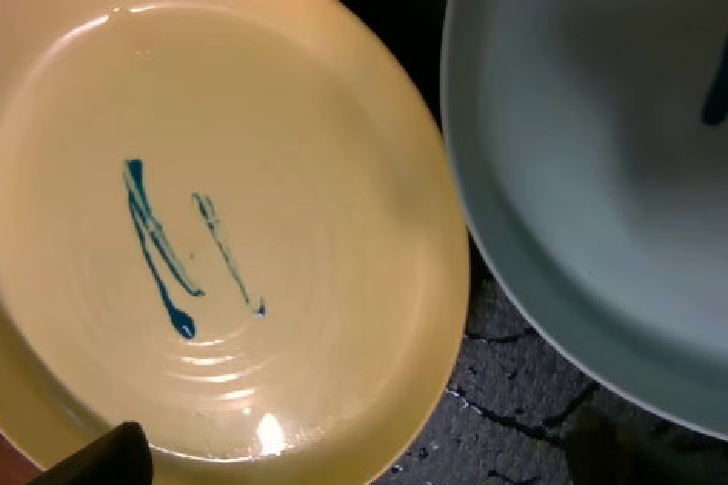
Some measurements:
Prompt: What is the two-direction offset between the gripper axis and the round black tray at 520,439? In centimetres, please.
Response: It's 5.9 centimetres right and 5.0 centimetres down.

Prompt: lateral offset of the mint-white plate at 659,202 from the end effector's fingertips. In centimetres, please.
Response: Close to 8.2 centimetres right.

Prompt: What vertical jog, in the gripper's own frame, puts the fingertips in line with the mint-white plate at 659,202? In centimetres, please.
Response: Move 3.4 centimetres up.

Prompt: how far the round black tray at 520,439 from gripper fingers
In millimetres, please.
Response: approx 97 millimetres

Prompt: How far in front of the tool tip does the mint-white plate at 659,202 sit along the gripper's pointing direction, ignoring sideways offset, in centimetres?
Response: 5.6 centimetres along the approach axis.

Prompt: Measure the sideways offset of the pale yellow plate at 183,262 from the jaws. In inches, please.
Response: 2.2 inches left, more or less.

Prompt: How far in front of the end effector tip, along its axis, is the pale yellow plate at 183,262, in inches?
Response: Approx. 3.4 inches.

